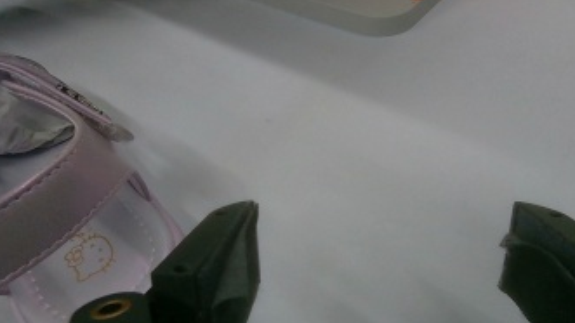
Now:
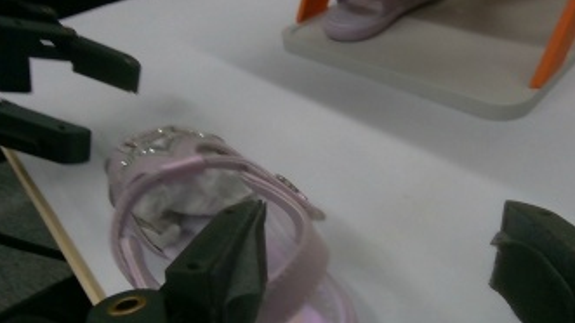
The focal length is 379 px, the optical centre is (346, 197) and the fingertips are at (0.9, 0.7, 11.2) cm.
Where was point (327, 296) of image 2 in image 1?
[150, 229]
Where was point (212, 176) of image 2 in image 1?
[4, 101]
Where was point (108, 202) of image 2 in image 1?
out of view
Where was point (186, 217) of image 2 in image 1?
out of view
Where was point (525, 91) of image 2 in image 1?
[405, 2]
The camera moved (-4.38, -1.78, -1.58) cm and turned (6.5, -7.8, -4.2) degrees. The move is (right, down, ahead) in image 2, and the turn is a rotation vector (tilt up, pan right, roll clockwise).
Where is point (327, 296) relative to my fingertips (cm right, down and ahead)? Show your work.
In image 1: (150, 229)
Lens distortion: small
Corrected for the turn = (150, 229) rotated by (-6.5, 7.8, 4.2) degrees = (206, 258)
Shift in x = 206 - 327 = -121 px
Pixels from centre = 206 - 346 = -140 px
Depth = (focal length · move right - pixels from centre · move ahead) / shift = (379 · (-4.38) - (-140) · (-1.58)) / (-121) = (-1660.02 - 221.2) / (-121) = -1881.22 / (-121) = 15.5 cm
Right of the camera = (x - centre x) · depth / focal length = (327 - 346) · 15.5 / 379 = -0.8 cm
Down from the camera = (y - centre y) · depth / focal length = (296 - 197) · 15.5 / 379 = 4.0 cm
From the fingertips = (right, down, depth) - fingertips = (-0.8, 4.0, 15.5) - (0.9, 0.7, 11.2) = (-1.7, 3.3, 4.3) cm
Between the fingers? no
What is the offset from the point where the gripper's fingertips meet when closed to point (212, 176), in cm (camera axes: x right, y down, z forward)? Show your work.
In image 1: (4, 101)
Lens distortion: small
Corrected for the turn = (4, 101) rotated by (-6.5, 7.8, 4.2) degrees = (99, 133)
Shift in x = 99 - 212 = -113 px
Pixels from centre = 99 - 346 = -247 px
Depth = (focal length · move right - pixels from centre · move ahead) / shift = (379 · (-4.38) - (-247) · (-1.58)) / (-113) = (-1660.02 - 390.26) / (-113) = -2050.28 / (-113) = 18.1 cm
Right of the camera = (x - centre x) · depth / focal length = (212 - 346) · 18.1 / 379 = -6.4 cm
Down from the camera = (y - centre y) · depth / focal length = (176 - 197) · 18.1 / 379 = -1.0 cm
From the fingertips = (right, down, depth) - fingertips = (-6.4, -1.0, 18.1) - (0.9, 0.7, 11.2) = (-7.3, -1.7, 6.9) cm
Between the fingers? no
